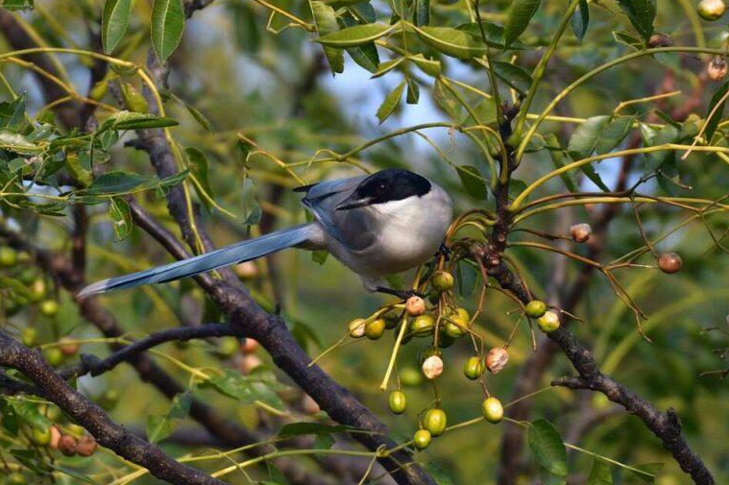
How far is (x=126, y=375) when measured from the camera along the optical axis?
1262 cm

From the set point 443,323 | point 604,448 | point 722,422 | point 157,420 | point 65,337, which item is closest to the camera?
point 443,323

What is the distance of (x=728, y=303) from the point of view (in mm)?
13830

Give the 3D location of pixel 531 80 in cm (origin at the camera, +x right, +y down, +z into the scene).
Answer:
(36, -35, 471)

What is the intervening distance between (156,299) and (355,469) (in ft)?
4.37

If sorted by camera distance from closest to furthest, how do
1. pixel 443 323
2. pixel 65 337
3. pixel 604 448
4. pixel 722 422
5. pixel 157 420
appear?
1. pixel 443 323
2. pixel 157 420
3. pixel 65 337
4. pixel 604 448
5. pixel 722 422

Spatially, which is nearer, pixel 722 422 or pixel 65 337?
pixel 65 337

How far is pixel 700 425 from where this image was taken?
9.85 meters

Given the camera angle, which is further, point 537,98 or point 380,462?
point 537,98

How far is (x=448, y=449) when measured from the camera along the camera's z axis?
11277mm

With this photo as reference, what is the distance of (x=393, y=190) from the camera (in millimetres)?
7042

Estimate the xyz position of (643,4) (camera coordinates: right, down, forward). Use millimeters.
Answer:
(573, -488, 4540)

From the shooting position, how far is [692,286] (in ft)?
39.3

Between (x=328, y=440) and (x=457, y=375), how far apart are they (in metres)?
6.82

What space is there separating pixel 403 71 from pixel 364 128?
5339mm

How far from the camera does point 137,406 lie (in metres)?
11.9

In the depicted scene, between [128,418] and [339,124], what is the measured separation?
1.93 meters

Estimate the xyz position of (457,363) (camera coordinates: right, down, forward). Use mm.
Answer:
(532, 691, 12665)

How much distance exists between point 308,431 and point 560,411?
5.75 meters

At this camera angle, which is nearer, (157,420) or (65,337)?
(157,420)

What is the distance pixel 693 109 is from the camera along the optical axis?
9135mm

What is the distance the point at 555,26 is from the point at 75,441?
8.84 ft

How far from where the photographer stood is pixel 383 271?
695cm
